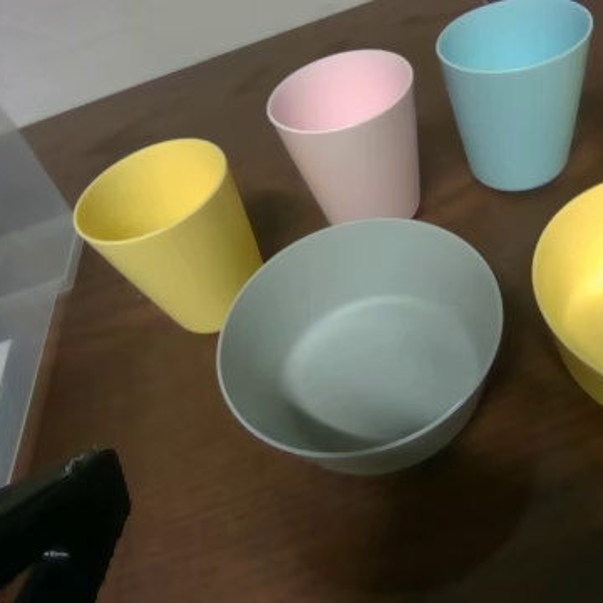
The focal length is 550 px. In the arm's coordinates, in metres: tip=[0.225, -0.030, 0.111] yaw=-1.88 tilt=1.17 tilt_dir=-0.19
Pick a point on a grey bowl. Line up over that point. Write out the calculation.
Grey bowl: pixel (360, 334)
Where the gripper would land: below the image
Gap right in the image ≈ -0.040 m
Gap up in the image ≈ 0.132 m
Image right, in the arm's axes = (cos(yaw), sin(yaw)) = (cos(-1.88), sin(-1.88)) = (-0.304, -0.953)
Image up, in the arm's axes = (-sin(yaw), cos(yaw)) = (0.953, -0.304)
Move = gap right × image right + gap up × image up = -0.040 × (-0.304, -0.953) + 0.132 × (0.953, -0.304) = (0.138, -0.002) m
Target = tip + move = (0.225, -0.030) + (0.138, -0.002) = (0.363, -0.032) m
Distance to move = √(0.138² + (-0.002)²) = 0.138 m
Lined up before the move (within 0.02 m)? 0.138 ≥ 0.02, so no
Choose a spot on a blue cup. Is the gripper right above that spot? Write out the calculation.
Blue cup: pixel (513, 44)
Where the gripper would land: below the image
Gap right in the image ≈ 0.062 m
Gap up in the image ≈ 0.271 m
Image right, in the arm's axes = (cos(yaw), sin(yaw)) = (cos(-1.88), sin(-1.88)) = (-0.304, -0.953)
Image up, in the arm's axes = (-sin(yaw), cos(yaw)) = (0.953, -0.304)
Move = gap right × image right + gap up × image up = 0.062 × (-0.304, -0.953) + 0.271 × (0.953, -0.304) = (0.239, -0.141) m
Target = tip + move = (0.225, -0.030) + (0.239, -0.141) = (0.464, -0.171) m
Distance to move = √(0.239² + (-0.141)²) = 0.277 m
Lined up (within 0.02 m)? 0.277 ≥ 0.02, so no
